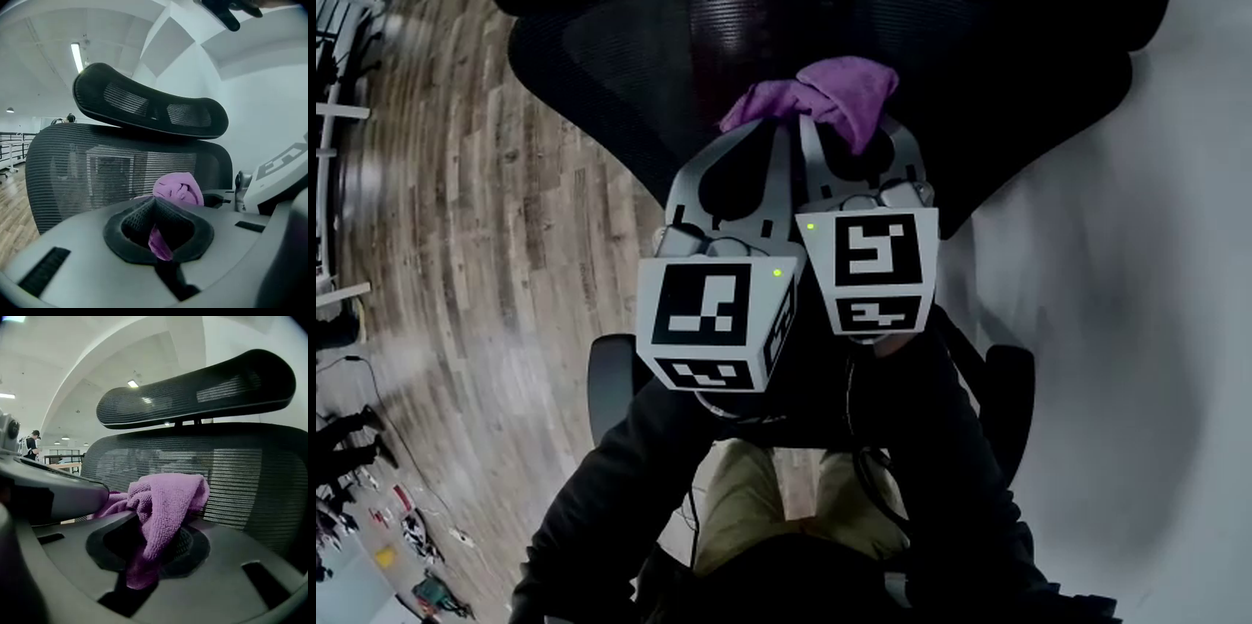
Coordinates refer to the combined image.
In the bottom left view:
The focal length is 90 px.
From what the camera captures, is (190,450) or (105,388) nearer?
(190,450)

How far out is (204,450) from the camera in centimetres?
13.2

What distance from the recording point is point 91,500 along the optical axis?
0.07 m

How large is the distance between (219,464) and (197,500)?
76 mm

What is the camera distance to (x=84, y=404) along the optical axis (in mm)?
2578

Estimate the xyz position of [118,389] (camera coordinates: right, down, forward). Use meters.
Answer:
(-0.094, -0.216, 0.181)

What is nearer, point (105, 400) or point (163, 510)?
point (163, 510)

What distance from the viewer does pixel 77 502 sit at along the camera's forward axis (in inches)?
2.48

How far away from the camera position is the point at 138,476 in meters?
0.18

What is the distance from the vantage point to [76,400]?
2187 millimetres

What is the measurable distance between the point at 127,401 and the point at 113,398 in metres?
0.04

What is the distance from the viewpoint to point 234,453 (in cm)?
11.0

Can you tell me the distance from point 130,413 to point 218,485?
20.4 centimetres

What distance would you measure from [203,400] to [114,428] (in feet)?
0.58

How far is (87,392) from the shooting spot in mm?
2066

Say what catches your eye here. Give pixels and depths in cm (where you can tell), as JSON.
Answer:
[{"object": "person", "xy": [32, 443]}, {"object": "cloth", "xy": [165, 509], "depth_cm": 6.8}]

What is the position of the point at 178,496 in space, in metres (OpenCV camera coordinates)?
(0.021, 0.023, 0.075)

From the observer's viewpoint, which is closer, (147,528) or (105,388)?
(147,528)
